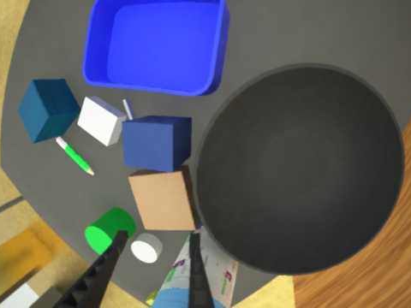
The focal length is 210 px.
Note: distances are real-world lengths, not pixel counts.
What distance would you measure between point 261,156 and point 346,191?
0.311ft

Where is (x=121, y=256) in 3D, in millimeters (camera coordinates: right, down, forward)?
(-130, 163, 288)

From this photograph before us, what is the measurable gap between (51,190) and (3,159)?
0.666 feet

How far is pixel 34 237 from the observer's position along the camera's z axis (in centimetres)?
157.9

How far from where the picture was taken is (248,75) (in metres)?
0.182

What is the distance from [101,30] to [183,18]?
0.089 metres

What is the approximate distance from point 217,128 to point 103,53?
0.156 m

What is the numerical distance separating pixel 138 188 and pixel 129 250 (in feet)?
0.432

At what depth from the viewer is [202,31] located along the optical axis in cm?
17.6

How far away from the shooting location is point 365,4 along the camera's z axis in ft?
0.429

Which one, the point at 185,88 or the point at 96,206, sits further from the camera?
the point at 96,206

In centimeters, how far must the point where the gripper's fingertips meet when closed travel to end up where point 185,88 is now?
13.5

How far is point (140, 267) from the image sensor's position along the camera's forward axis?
285 mm

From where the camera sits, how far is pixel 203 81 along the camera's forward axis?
0.190 metres

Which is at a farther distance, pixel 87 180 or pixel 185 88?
pixel 87 180

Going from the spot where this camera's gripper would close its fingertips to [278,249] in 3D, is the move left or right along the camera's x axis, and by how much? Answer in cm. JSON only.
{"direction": "right", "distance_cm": 10.2}

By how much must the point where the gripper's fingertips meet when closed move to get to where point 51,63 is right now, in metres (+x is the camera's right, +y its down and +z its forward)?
(-0.190, -0.188, 0.095)

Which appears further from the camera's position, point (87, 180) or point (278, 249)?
point (87, 180)

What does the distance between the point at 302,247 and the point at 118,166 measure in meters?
0.224

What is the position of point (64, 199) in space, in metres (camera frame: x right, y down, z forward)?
(-0.234, 0.077, 0.288)

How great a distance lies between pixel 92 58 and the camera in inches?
7.04

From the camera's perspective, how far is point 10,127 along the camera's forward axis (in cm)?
28.7

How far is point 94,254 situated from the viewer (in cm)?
30.8

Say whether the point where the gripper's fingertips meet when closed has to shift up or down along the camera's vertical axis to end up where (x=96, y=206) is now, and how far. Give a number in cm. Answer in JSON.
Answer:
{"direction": "down", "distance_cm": 2.1}

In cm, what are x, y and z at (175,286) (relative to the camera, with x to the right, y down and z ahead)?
(-2.0, 9.9, 13.5)
